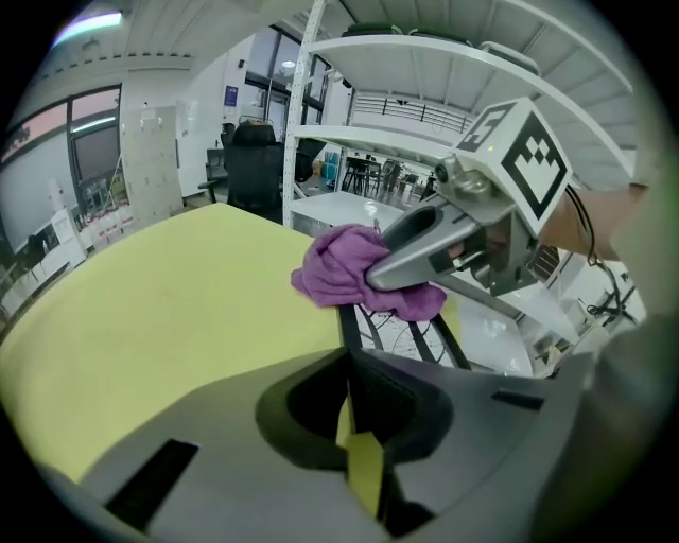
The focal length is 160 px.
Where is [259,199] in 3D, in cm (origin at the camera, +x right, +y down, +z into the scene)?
(-74.5, -63.3, 126.9)

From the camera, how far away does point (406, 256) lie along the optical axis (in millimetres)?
122

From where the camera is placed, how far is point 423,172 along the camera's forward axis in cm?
409.1

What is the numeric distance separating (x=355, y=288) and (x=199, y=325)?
6.23 inches

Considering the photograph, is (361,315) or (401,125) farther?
(401,125)

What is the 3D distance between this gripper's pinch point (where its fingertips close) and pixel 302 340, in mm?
51

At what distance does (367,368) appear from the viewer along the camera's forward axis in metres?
0.08

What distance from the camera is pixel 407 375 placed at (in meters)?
0.06

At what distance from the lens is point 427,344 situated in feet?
0.44

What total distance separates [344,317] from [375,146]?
30.51 inches

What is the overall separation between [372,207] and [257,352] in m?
1.06

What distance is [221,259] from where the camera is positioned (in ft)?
0.65

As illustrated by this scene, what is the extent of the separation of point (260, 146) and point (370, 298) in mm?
1538

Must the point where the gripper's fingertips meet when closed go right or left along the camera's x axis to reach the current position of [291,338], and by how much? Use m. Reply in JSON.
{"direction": "left", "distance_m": 0.055}

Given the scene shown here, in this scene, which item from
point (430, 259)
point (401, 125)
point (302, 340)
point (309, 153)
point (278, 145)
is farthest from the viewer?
point (401, 125)

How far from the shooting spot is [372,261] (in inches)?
5.86

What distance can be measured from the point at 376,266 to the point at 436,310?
0.275 ft

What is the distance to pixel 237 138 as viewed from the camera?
3.013ft

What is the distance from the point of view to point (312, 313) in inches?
6.32

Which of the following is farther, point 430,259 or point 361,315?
point 361,315

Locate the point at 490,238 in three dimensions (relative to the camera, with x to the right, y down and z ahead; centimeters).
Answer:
(10.9, -2.4, 9.3)

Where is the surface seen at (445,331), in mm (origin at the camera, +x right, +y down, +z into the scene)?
(105, 63, 144)

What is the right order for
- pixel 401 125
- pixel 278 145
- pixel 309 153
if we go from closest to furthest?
pixel 278 145
pixel 309 153
pixel 401 125

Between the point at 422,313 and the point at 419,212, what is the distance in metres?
0.10

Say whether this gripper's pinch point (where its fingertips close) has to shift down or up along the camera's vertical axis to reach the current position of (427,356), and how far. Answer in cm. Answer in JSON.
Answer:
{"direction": "down", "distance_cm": 2.3}

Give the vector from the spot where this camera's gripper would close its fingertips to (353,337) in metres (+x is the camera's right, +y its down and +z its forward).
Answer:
(0.001, 0.004, 0.022)

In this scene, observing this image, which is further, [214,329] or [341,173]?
[341,173]
